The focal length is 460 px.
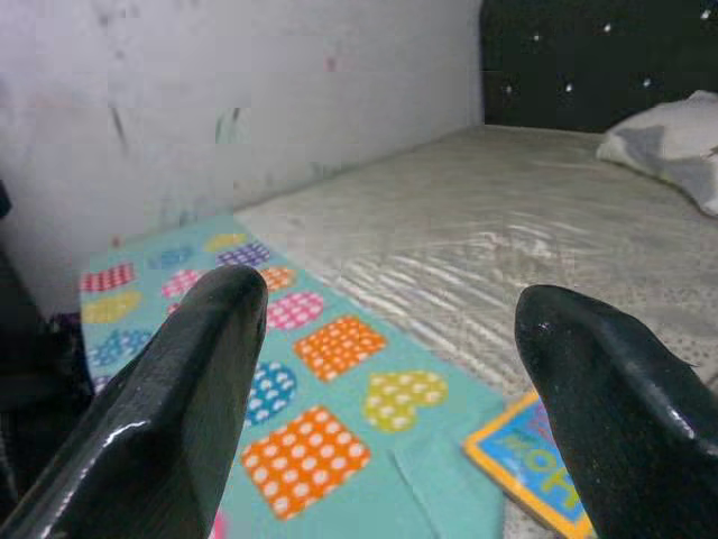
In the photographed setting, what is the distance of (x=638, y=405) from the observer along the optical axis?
0.063 meters

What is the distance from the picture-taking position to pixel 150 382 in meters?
0.062

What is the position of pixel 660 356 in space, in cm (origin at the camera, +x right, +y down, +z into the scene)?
(4.3, 1.3, 6.6)

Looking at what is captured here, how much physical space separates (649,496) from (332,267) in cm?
95.2

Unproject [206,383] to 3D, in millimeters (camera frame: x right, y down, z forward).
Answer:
(-23, 17, 67)

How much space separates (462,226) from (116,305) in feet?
2.652

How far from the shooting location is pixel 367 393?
64.9cm

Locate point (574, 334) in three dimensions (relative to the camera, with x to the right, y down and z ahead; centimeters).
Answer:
(3.6, 1.1, 7.8)

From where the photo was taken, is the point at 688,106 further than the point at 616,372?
Yes

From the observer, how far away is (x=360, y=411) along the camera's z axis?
0.620 metres

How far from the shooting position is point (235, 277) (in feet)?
0.304

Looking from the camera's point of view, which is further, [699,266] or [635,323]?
[699,266]

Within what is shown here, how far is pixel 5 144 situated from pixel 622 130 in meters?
1.628

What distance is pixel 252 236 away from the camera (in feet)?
4.078

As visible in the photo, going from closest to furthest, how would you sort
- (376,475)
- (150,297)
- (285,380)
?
1. (376,475)
2. (285,380)
3. (150,297)

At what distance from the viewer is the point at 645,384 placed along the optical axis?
6.2cm

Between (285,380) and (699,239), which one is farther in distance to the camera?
(699,239)

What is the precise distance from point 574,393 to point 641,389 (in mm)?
18

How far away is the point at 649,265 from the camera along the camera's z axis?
2.668 feet

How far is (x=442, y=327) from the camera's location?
2.479 feet

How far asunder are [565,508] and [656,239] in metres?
0.648

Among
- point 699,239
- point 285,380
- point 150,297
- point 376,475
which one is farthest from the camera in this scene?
point 150,297

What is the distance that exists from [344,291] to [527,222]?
463 millimetres
